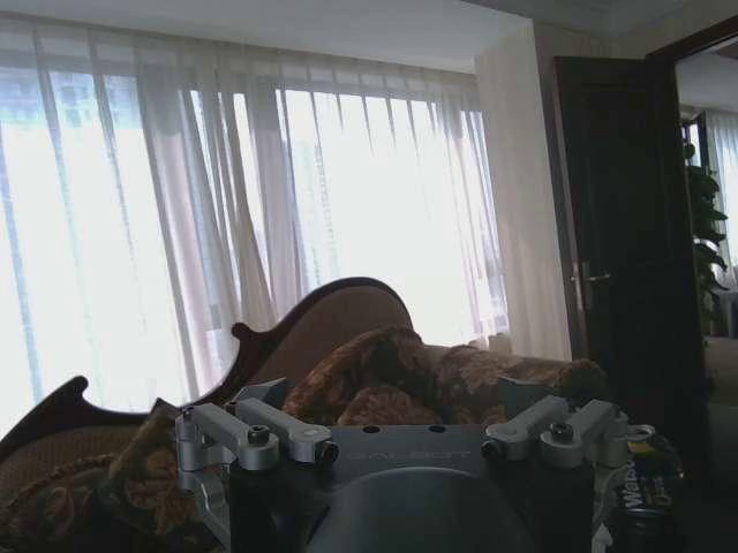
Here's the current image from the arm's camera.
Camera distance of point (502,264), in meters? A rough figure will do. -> 2.7
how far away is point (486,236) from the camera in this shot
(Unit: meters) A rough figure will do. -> 3.4
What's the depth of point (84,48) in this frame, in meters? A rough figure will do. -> 2.1
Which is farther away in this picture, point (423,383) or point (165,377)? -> point (165,377)
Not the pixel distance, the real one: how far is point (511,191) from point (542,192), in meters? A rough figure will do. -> 0.2
